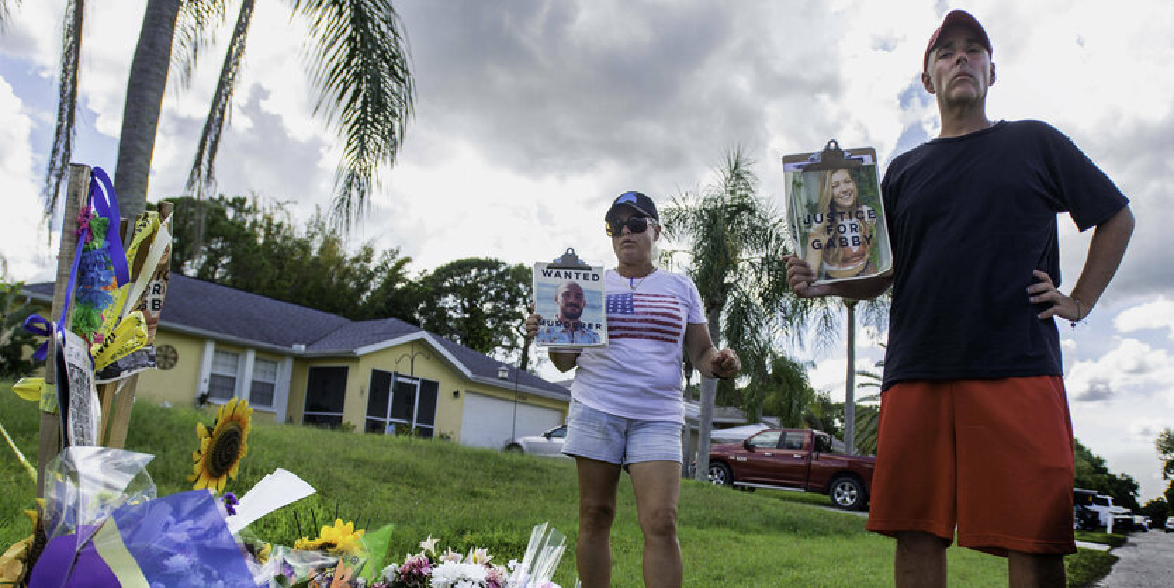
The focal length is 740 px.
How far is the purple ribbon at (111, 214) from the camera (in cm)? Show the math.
Endpoints: (96, 167), (122, 285)
True size: about 24.1 cm
Size in pixels = sqrt((122 - 96)^2 + (285 - 167)^2) = 121 px
Depth = focal length * true size / size in pixels = 740 * 24.1 / 121 = 147.4 cm
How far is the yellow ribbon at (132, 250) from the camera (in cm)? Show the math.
Endpoints: (151, 210), (107, 334)
True size: about 27.5 cm
Size in pixels = sqrt((151 - 107)^2 + (334 - 210)^2) = 132 px
Depth = focal length * true size / size in pixels = 740 * 27.5 / 132 = 154.2 cm
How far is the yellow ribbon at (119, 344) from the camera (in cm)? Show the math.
Endpoints: (91, 355), (147, 324)
True size: about 12.4 cm
Size in pixels = sqrt((147 - 91)^2 + (355 - 324)^2) = 64 px
Depth = focal length * true size / size in pixels = 740 * 12.4 / 64 = 143.4 cm
